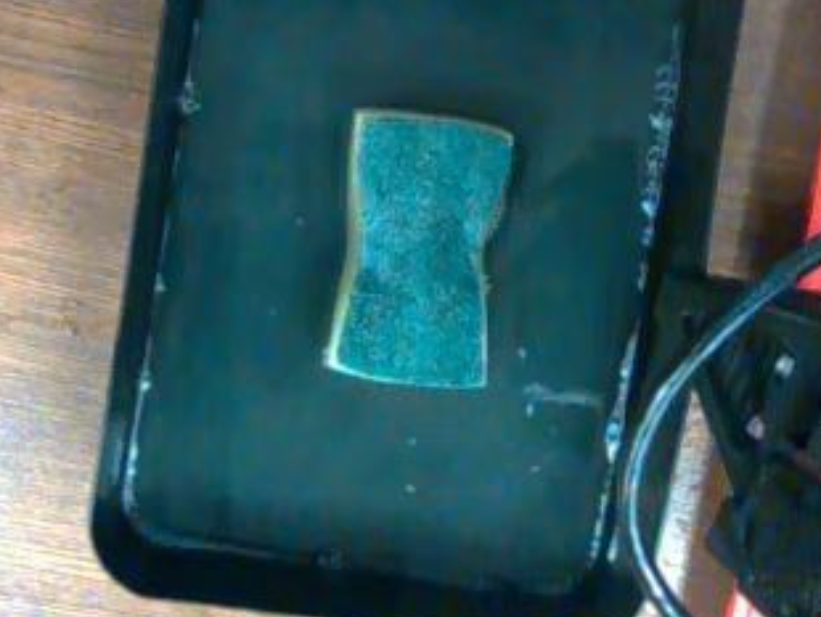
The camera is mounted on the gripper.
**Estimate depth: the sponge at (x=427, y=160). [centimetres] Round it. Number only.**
31

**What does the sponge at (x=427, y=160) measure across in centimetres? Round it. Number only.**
5

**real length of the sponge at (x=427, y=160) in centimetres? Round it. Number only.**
10

